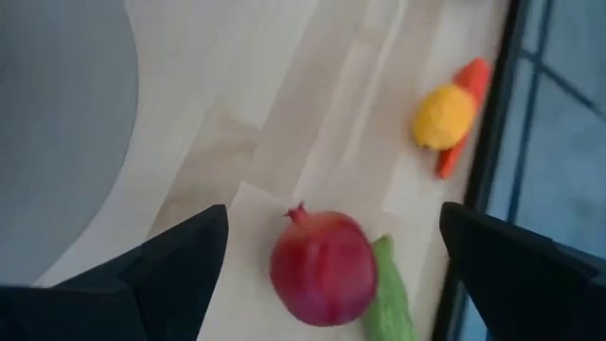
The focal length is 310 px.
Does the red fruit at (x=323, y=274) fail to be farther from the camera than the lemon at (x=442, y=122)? Yes.
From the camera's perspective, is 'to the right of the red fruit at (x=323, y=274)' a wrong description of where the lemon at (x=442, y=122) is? No.
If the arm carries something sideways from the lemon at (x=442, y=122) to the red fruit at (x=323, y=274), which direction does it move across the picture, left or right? Left.
